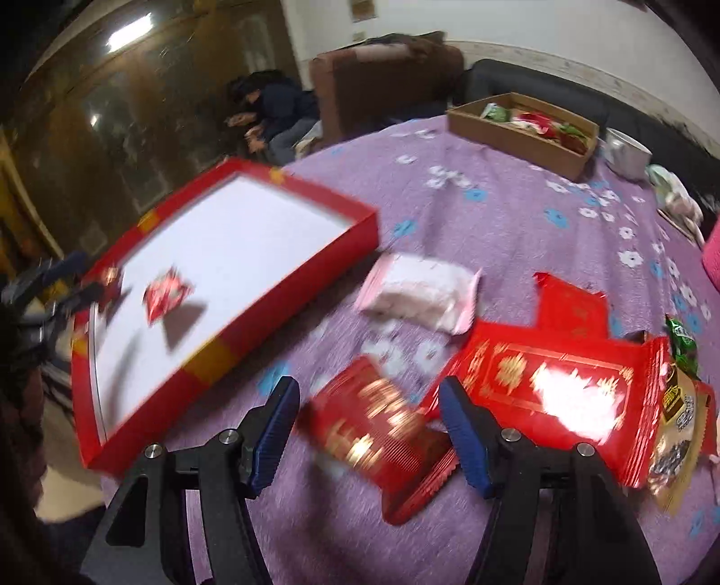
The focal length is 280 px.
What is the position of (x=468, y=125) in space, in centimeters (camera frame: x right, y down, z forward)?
(13.7, -24.9, 29.5)

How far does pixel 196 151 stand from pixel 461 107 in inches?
113.35

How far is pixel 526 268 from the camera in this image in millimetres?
170

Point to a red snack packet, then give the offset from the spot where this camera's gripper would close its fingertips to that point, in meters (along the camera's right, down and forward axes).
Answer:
[382, 432], offset (0.005, 0.013, -0.025)

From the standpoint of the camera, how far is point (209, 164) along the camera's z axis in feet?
7.449

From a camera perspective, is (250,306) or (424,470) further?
(250,306)

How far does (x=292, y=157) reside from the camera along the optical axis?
149.4 cm

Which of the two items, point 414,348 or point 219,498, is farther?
point 414,348

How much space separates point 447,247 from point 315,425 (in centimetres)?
14.5

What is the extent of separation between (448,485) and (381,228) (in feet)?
0.589

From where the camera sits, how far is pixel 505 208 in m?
0.212

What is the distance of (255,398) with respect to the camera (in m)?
0.137

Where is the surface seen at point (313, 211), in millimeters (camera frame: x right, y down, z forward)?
(-45, -83, 222)

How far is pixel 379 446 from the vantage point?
100 mm

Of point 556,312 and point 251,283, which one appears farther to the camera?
point 251,283

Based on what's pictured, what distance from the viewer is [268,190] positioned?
260mm

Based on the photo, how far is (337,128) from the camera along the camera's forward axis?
3.604 feet

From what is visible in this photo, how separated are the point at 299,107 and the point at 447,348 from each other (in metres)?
1.852
